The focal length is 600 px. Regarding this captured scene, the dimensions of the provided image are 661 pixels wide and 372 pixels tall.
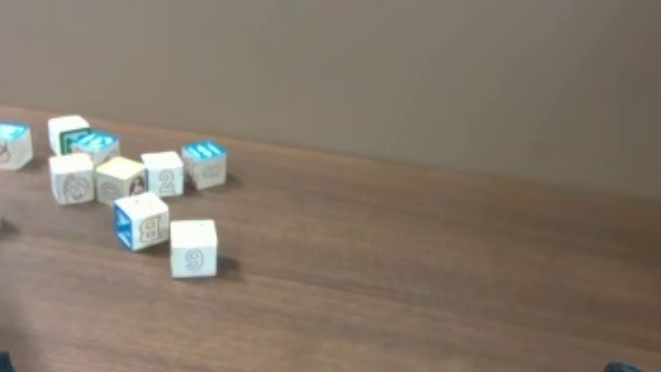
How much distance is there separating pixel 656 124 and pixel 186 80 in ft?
1.557

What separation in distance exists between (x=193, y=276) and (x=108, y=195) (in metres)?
0.121

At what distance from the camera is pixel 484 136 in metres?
0.620

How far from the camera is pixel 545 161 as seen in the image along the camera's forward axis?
0.627m

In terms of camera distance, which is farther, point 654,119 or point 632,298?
point 654,119

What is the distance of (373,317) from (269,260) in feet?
0.301

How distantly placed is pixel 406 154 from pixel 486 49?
133 millimetres

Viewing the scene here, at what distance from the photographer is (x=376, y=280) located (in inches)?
17.29

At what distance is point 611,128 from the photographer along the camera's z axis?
605mm

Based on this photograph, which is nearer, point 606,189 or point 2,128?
point 2,128

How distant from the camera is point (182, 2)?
585 millimetres

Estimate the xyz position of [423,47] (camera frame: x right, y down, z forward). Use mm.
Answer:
(89, -135, 586)

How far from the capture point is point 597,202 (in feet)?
1.988

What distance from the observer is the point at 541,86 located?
59.2 centimetres

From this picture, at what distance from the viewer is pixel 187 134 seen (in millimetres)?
633

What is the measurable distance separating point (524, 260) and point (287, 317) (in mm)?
211

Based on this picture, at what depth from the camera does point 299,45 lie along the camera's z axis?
1.951 ft

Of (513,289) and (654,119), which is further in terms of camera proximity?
(654,119)

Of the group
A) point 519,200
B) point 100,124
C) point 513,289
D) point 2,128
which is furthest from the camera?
point 100,124

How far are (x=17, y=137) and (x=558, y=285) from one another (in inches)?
18.28

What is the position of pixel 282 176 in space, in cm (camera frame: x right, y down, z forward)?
(-4.6, -0.9, 57.1)

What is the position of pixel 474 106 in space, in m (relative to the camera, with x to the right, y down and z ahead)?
(0.144, -0.080, 0.608)

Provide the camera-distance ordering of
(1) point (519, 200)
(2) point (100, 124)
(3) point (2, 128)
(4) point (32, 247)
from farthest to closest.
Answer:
(2) point (100, 124) > (1) point (519, 200) > (3) point (2, 128) > (4) point (32, 247)
